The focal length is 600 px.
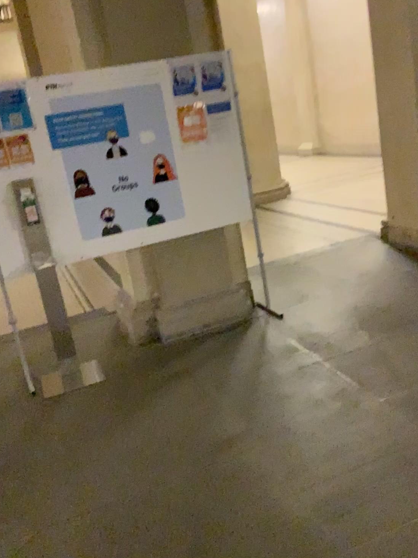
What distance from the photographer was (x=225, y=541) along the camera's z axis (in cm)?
233

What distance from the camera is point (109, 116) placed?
3968mm

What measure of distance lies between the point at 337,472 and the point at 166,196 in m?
2.32

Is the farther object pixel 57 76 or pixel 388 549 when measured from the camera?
pixel 57 76

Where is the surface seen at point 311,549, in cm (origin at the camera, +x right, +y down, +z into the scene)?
(37, 97, 220)

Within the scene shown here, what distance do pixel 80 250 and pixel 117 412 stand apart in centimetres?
116

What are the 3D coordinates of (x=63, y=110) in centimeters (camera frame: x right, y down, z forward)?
(-93, -107, 385)

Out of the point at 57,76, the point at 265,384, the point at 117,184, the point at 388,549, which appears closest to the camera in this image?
the point at 388,549

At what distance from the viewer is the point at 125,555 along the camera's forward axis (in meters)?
2.36

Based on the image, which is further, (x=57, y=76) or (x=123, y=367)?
(x=123, y=367)

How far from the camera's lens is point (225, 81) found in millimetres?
4226

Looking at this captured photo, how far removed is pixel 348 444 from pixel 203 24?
3059mm

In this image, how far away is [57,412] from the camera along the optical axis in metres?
3.62

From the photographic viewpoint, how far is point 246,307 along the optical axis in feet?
15.3

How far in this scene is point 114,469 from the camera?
9.63ft

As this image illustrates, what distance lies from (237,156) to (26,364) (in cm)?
215

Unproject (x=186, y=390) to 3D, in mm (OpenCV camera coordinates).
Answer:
(-136, 661, 3641)

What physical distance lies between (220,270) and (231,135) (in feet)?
3.27

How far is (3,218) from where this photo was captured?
388cm

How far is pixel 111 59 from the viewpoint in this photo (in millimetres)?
3970

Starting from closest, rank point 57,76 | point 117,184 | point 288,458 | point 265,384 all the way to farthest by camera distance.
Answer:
1. point 288,458
2. point 265,384
3. point 57,76
4. point 117,184

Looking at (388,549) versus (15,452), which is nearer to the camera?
(388,549)

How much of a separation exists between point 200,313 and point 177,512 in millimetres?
2106
